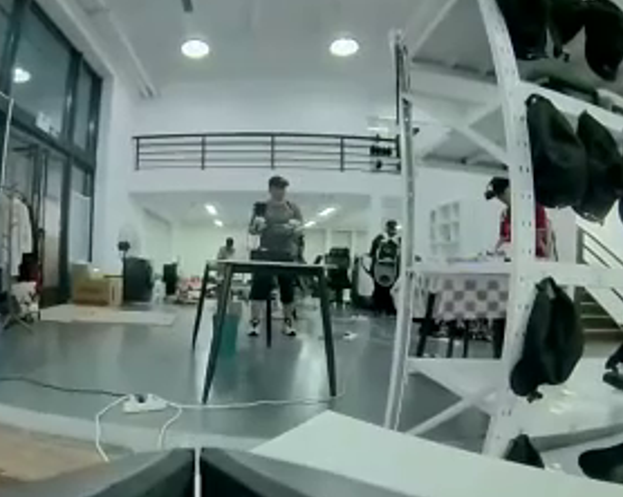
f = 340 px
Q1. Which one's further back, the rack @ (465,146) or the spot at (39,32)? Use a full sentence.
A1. Looking at the rack @ (465,146) and the spot at (39,32), the one further back is the spot at (39,32).

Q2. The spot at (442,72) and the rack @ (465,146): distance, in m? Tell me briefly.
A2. Straight-line distance, the spot at (442,72) to the rack @ (465,146): 0.454 metres.

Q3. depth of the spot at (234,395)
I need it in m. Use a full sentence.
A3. The range from the camera to the spot at (234,395) is 1.801 metres.

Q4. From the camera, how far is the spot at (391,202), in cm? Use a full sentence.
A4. The spot at (391,202) sits 704.7 centimetres from the camera.

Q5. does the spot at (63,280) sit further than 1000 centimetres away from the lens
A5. No.

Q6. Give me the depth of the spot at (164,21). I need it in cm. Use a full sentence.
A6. In this image, the depth of the spot at (164,21) is roughly 495.8 centimetres.

